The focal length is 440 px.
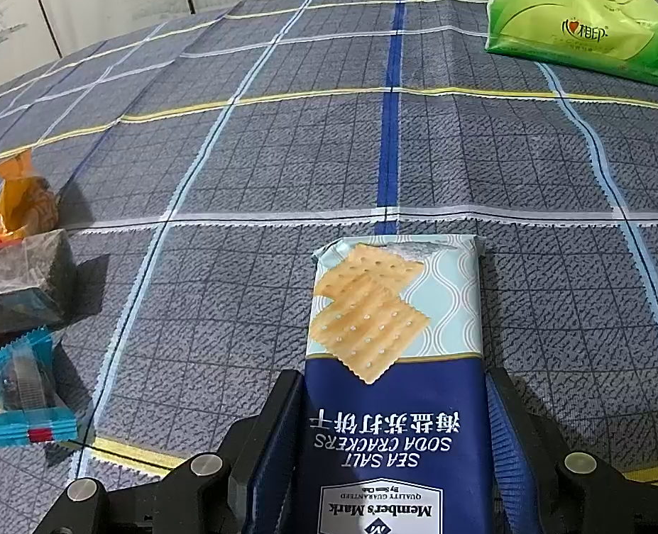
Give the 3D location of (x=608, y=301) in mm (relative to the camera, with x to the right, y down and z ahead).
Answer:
(97, 12, 131)

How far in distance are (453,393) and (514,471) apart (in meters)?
0.030

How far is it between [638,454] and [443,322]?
0.073 metres

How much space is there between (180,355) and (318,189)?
0.094 metres

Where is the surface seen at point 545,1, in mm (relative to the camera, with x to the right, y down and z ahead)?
(136, -177, 224)

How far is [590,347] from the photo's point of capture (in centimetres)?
12.2

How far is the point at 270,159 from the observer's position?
8.58 inches

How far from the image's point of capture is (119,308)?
171 mm

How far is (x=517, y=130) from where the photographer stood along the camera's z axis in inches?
7.99

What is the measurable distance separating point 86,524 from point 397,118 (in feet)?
0.730

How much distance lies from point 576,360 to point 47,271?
20.5cm

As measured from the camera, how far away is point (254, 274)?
16.9 cm

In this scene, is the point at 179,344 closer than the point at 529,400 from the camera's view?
No

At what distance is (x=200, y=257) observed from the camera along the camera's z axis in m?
0.181

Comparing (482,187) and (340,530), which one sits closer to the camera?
(340,530)

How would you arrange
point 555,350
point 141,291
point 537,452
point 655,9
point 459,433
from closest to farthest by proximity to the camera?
1. point 537,452
2. point 459,433
3. point 555,350
4. point 141,291
5. point 655,9

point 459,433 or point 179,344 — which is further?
point 179,344

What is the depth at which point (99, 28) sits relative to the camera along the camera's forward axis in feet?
3.246

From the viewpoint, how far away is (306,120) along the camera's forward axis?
0.783ft

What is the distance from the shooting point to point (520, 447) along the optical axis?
80 mm

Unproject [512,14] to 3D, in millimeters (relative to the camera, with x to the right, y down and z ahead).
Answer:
(116, -169, 236)

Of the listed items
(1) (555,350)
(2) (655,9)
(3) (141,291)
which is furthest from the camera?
(2) (655,9)

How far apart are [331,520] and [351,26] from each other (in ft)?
1.201
